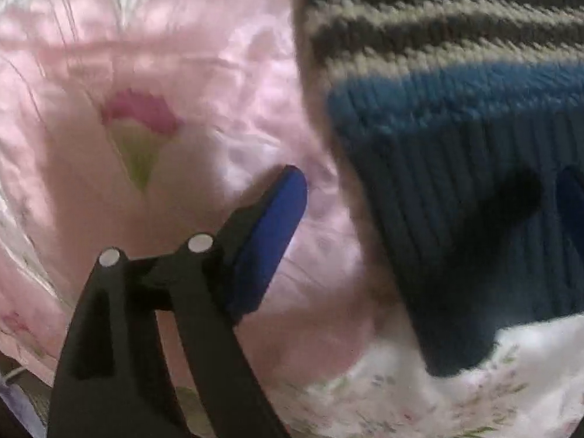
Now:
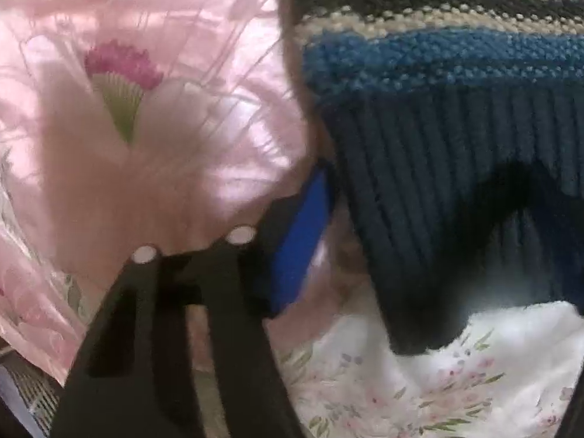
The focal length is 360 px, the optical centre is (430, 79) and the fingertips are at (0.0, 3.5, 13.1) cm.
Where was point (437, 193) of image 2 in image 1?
[465, 224]
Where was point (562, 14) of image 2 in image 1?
[577, 41]
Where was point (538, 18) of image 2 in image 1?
[554, 47]
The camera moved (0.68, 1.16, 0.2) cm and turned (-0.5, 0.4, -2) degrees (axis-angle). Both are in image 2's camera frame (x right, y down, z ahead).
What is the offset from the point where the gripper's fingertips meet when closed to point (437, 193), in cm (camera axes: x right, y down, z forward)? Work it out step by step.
Same point in image 1: (465, 224)
Lens distortion: too large to triangulate
Depth by eye ≈ 11.0 cm
Right of the camera = (x - centre x) * depth / focal length = (437 - 430) * 11.0 / 360 = 0.2 cm
Down from the camera = (y - centre y) * depth / focal length = (193 - 79) * 11.0 / 360 = 3.5 cm
Offset = (right, down, depth) - fingertips = (0.2, 3.5, 11.0) - (0.0, 3.5, 13.1) = (0.2, 0.0, -2.1) cm
Between the fingers? yes
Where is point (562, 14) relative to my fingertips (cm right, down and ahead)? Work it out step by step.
Same point in image 1: (577, 41)
Lens distortion: too large to triangulate
Depth by eye ≈ 14.0 cm
Right of the camera ≈ 5.4 cm
Down from the camera ≈ -2.7 cm
Offset = (right, down, depth) - fingertips = (5.4, -2.7, 14.0) - (0.0, 3.5, 13.1) = (5.4, -6.2, 0.9) cm
Between the fingers? no
